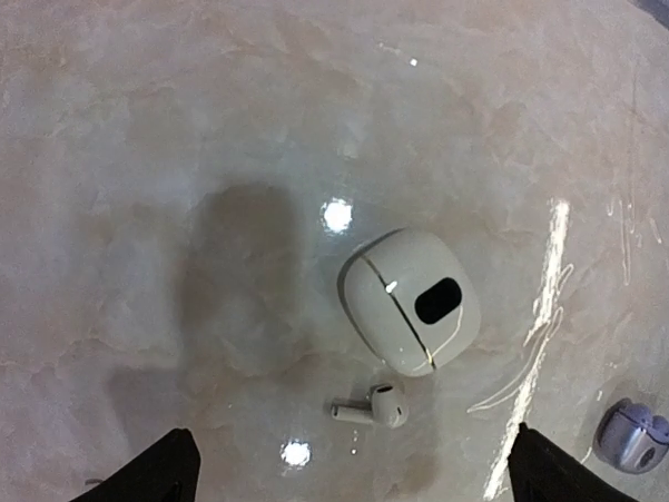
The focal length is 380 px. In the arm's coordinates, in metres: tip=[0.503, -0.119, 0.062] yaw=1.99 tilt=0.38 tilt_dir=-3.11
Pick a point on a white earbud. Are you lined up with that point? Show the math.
White earbud: at (389, 411)
Spot straight below the gripper: (331, 376)
Error right in the image ≈ 0.022 m
Error up in the image ≈ -0.012 m
Image right, in the arm's axes = (cos(yaw), sin(yaw)) = (cos(1.99), sin(1.99)) = (-0.407, 0.913)
Image up, in the arm's axes = (-sin(yaw), cos(yaw)) = (-0.913, -0.407)
Move = error right × image right + error up × image up = 0.022 × (-0.407, 0.913) + (-0.012) × (-0.913, -0.407) = (0.002, 0.025) m
New position = tip + move = (0.503, -0.119) + (0.002, 0.025) = (0.505, -0.094) m
Length of the move = √(0.002² + 0.025²) = 0.025 m
Lined up (within 0.02 m)? 0.025 ≥ 0.02, so no
